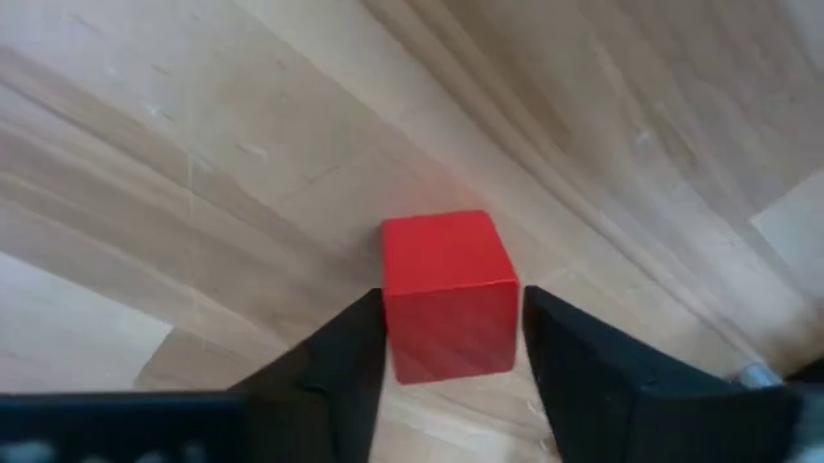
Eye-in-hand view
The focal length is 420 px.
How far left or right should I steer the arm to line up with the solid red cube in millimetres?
Just about 4 millimeters to the left.
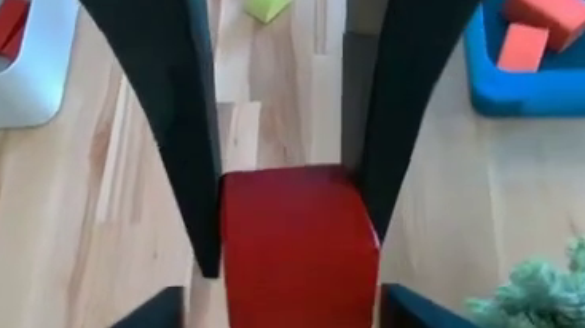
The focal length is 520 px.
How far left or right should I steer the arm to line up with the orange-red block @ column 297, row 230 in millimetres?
Just about 1 millimeter to the right.
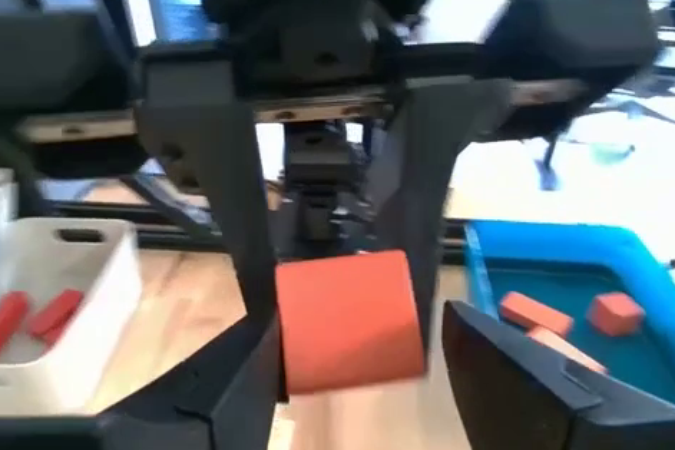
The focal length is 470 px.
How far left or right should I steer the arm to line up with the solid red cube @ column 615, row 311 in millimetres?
Just about 279 millimeters to the right.
